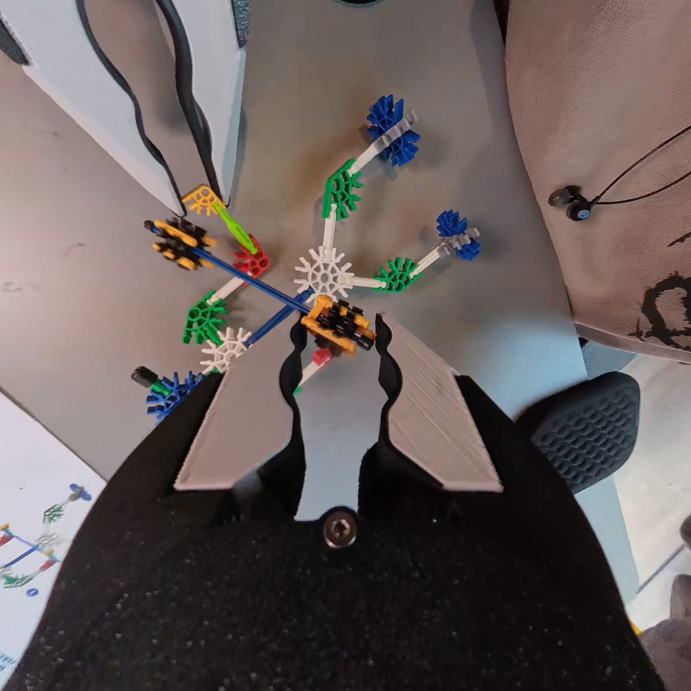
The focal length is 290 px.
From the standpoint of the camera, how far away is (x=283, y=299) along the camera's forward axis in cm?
16.7

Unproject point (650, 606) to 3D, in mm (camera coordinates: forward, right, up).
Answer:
(2160, 2270, -1948)

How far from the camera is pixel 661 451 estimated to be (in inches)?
69.83

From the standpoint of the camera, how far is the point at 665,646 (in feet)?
0.53

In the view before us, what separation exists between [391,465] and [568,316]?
311 millimetres

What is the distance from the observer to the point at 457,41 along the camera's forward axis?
19.9 centimetres

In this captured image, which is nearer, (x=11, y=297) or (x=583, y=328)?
(x=11, y=297)

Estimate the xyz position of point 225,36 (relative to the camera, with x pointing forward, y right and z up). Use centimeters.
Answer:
(10.5, -4.3, 11.2)

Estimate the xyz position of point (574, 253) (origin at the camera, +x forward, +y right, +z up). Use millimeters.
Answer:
(243, 192, 77)

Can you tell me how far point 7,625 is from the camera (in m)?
0.20

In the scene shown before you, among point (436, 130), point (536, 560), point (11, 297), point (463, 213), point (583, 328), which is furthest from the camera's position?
point (583, 328)

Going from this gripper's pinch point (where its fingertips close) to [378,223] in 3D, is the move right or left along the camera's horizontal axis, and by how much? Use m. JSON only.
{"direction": "right", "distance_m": 0.024}

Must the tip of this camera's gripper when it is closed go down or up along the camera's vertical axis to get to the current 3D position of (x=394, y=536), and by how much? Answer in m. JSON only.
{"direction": "down", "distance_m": 0.048}

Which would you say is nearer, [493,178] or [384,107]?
[384,107]

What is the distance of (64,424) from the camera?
181 millimetres

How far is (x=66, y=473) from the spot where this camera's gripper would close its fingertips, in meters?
0.21

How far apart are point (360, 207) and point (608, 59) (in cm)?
15.6

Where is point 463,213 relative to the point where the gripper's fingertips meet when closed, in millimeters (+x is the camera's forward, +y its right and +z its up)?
(78, 93, 91)

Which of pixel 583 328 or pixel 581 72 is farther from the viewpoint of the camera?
pixel 583 328

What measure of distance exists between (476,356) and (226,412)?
0.798 feet

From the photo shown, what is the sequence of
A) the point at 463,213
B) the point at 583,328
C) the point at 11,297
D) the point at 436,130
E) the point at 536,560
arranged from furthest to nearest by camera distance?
the point at 583,328, the point at 463,213, the point at 436,130, the point at 11,297, the point at 536,560

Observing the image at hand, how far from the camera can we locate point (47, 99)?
0.481 feet

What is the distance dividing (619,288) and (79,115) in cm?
33.9

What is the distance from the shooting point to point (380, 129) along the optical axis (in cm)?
18.1

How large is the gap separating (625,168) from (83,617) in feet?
0.99

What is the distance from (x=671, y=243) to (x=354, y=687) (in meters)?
0.28

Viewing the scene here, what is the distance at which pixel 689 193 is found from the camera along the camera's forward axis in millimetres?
170
